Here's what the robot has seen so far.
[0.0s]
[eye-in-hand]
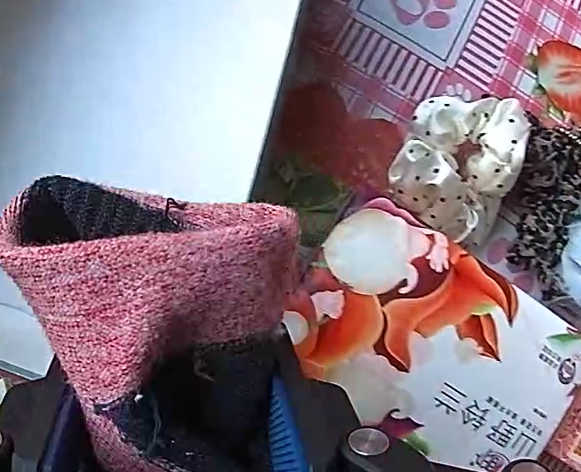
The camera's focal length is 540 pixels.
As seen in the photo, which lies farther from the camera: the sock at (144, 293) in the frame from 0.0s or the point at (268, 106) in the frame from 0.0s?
point at (268, 106) in the frame from 0.0s
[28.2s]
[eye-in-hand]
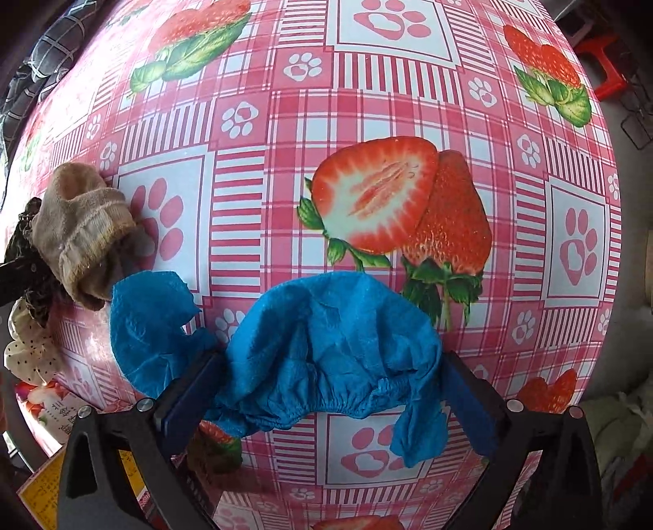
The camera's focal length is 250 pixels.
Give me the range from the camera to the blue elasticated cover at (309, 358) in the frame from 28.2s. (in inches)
3.5
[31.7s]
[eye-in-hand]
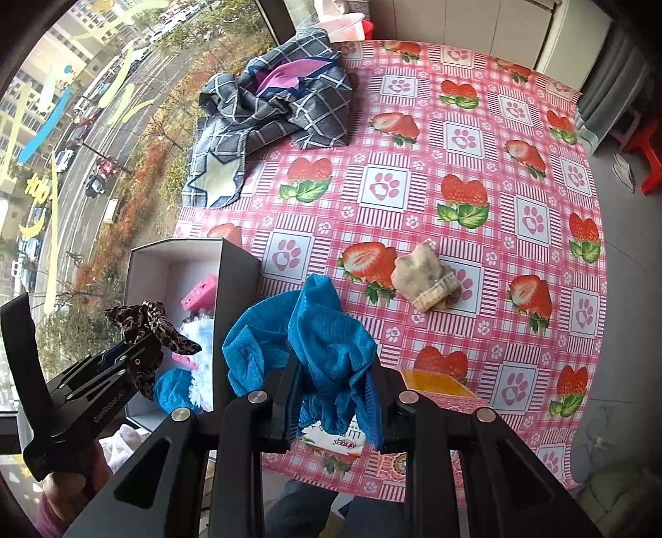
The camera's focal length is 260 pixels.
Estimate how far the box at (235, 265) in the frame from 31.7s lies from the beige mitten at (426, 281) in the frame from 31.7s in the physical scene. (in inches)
9.3
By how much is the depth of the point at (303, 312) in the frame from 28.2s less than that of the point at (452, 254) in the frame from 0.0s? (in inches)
6.0
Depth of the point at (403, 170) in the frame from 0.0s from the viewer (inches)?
11.0
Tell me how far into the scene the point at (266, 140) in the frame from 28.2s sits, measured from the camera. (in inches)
3.2
